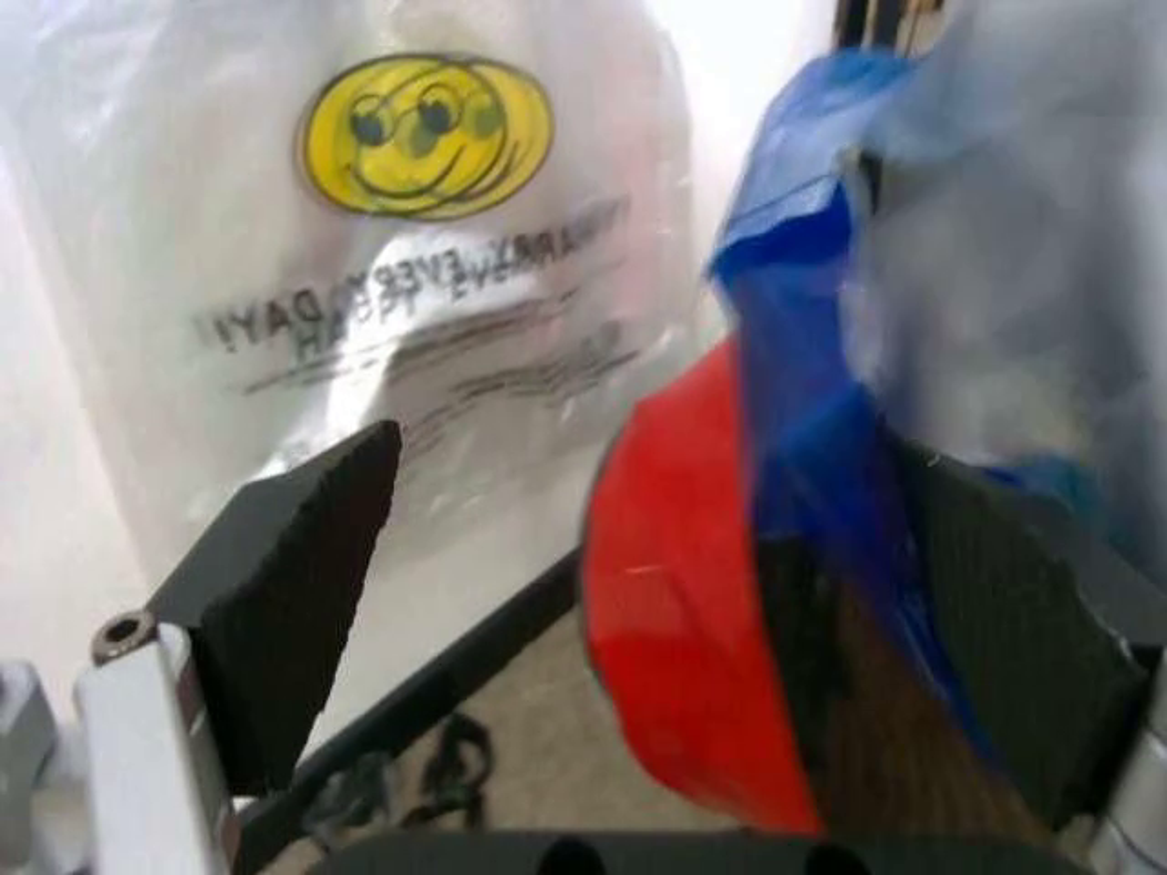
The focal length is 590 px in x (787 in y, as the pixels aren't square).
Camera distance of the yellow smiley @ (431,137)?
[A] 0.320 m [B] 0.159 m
A
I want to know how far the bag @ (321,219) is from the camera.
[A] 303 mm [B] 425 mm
A
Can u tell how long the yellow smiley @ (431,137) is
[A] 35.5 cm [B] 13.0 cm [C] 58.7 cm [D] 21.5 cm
B
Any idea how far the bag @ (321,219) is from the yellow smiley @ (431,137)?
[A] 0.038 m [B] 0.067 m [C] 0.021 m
B
